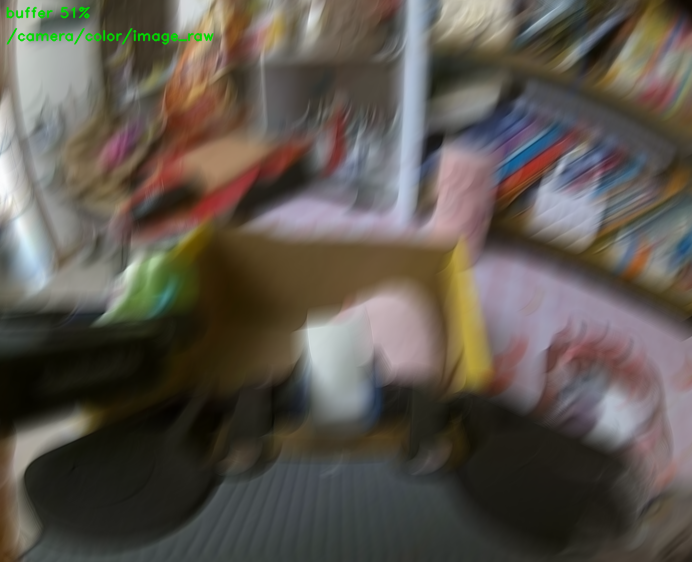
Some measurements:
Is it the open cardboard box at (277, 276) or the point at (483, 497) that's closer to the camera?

The point at (483, 497)

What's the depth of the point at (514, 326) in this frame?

351 millimeters

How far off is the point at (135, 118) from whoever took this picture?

1033 millimeters

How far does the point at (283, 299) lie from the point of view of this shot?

333 millimeters

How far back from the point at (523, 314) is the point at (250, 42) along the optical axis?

274 millimeters

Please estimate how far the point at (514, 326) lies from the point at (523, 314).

34 millimeters

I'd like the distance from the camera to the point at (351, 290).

307 millimeters

